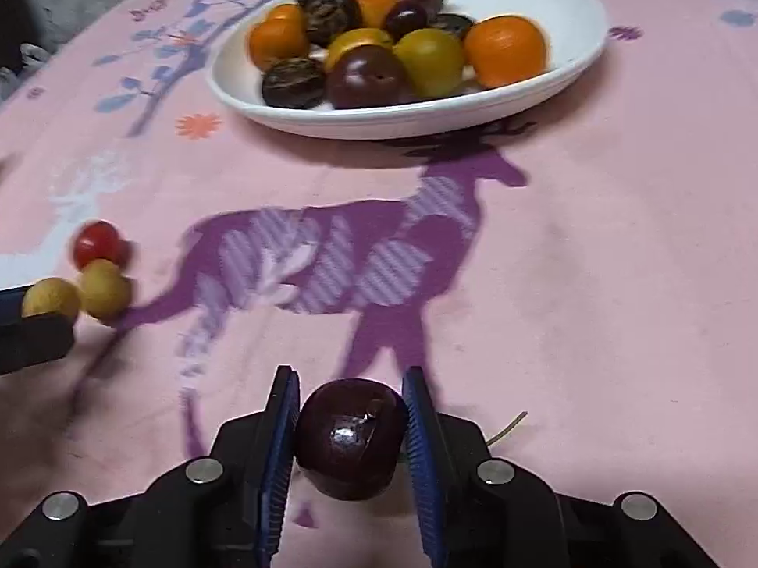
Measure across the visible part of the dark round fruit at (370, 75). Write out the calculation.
True span ≈ 3.8 cm
Edges: (327, 78), (406, 74)
Span in pixels = √((406 − 327)² + (78 − 74)²) = 79 px
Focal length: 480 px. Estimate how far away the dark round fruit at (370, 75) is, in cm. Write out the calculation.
Depth = focal length × true span ÷ span in pixels = 480 × 3.8 ÷ 79 = 23.1 cm
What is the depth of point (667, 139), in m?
0.19
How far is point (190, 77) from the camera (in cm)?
35.6
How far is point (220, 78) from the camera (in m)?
0.27
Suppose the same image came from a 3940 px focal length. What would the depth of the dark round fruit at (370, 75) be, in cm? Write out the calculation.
Depth = focal length × true span ÷ span in pixels = 3940 × 3.8 ÷ 79 = 189.5 cm
